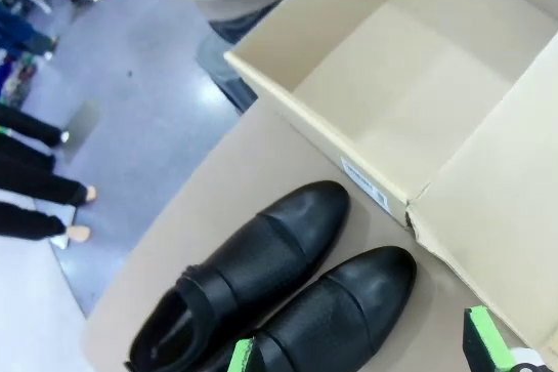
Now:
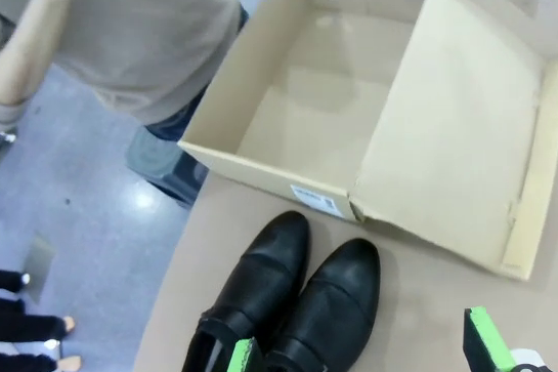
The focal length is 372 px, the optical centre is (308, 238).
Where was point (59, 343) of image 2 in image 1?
[75, 210]
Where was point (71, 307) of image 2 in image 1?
[98, 178]
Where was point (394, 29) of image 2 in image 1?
[534, 18]
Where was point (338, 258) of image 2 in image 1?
[366, 263]
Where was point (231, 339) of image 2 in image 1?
[206, 314]
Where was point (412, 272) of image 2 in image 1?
[444, 310]
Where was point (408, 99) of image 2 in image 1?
[528, 110]
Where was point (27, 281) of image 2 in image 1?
[65, 139]
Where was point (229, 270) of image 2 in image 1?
[242, 220]
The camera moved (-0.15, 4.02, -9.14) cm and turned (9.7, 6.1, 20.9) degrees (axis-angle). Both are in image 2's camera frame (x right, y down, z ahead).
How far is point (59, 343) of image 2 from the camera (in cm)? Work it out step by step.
In image 1: (75, 210)
Lens distortion: too large to triangulate
Depth by eye ≈ 170.9 cm
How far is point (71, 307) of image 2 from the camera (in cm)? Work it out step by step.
In image 1: (98, 178)
Lens distortion: too large to triangulate
Depth by eye ≈ 172.2 cm
